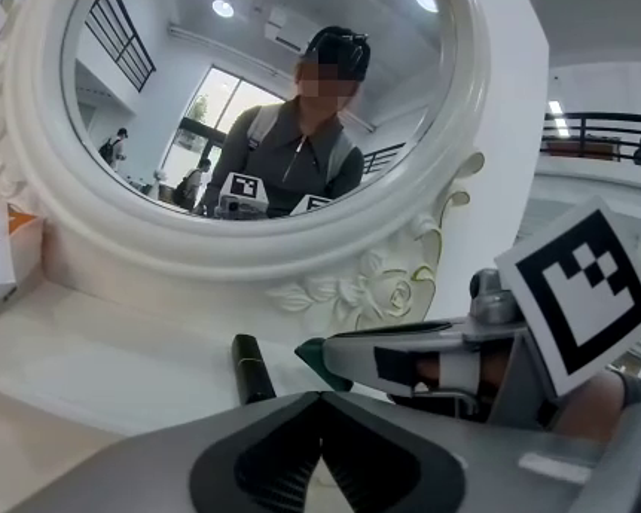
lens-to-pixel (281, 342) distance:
226 millimeters
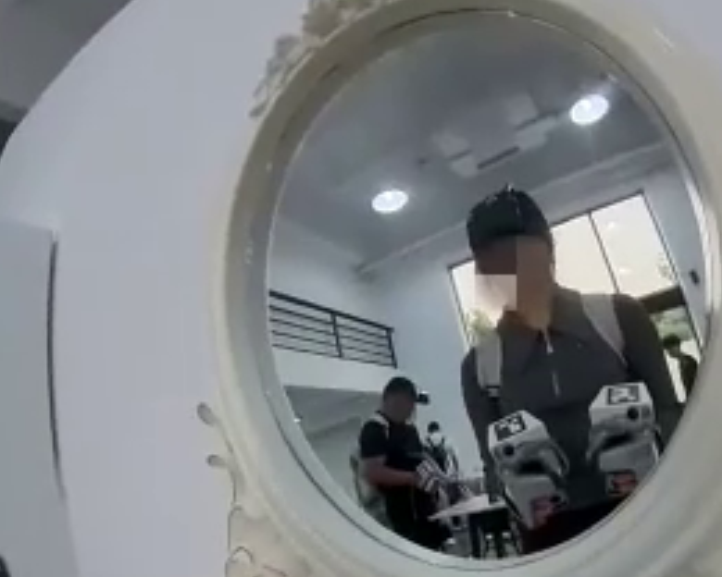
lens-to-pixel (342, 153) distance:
496 millimeters
